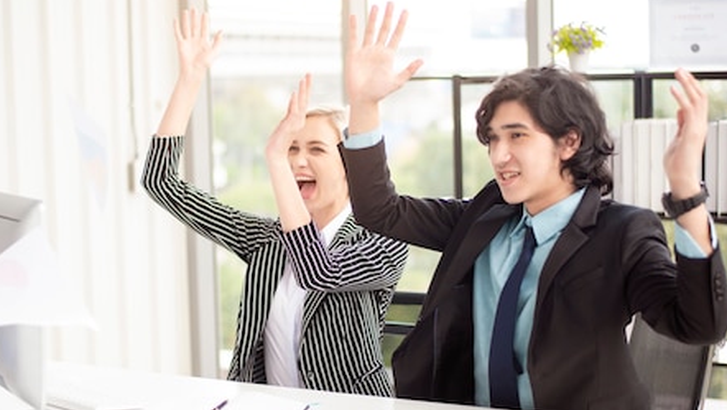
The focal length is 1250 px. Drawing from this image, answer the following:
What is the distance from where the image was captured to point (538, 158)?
102 inches

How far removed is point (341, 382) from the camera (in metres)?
2.96

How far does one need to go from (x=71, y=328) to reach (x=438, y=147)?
4.65ft

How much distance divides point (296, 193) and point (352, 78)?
31cm

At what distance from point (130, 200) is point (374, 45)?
6.82 ft

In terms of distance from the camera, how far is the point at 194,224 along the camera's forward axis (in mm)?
3144

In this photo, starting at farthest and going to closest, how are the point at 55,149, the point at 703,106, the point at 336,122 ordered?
1. the point at 55,149
2. the point at 336,122
3. the point at 703,106

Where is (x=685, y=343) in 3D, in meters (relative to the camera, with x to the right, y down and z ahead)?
(0.63, 0.27, 2.46)

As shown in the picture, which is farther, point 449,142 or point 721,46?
point 449,142

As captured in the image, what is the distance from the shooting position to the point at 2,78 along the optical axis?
13.1ft

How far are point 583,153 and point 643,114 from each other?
1136 mm

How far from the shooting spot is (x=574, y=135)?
263 cm

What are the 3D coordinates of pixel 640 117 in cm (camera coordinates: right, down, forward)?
(81, -26, 369)

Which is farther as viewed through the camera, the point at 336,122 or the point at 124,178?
the point at 124,178

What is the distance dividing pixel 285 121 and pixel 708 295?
1.06 meters

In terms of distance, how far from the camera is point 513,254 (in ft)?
8.63

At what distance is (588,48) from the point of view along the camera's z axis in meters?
3.71

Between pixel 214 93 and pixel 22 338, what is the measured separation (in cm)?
270

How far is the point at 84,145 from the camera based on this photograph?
2.51 m

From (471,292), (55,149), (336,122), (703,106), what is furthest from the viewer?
(55,149)

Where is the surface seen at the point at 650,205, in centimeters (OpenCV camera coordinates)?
(81, 0, 357)

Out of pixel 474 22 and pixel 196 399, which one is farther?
pixel 474 22

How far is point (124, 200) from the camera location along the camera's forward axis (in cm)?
452
